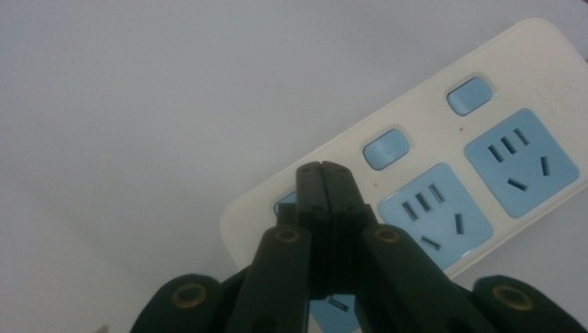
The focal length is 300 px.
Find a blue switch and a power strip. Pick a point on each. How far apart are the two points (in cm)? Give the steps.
Blue switch: pixel (470, 96), depth: about 12.5 cm
Power strip: pixel (463, 157), depth: about 12.0 cm
Offset in the image plane: about 2.6 cm
Depth offset = 12.5 - 12.0 = 0.5 cm
Total distance = sqrt(offset in the image plane^2 + depth offset^2) = sqrt(2.6^2 + 0.5^2) = 2.6 cm
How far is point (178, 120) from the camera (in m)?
0.16
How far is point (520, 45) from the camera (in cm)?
12.8
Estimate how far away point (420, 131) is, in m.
0.12
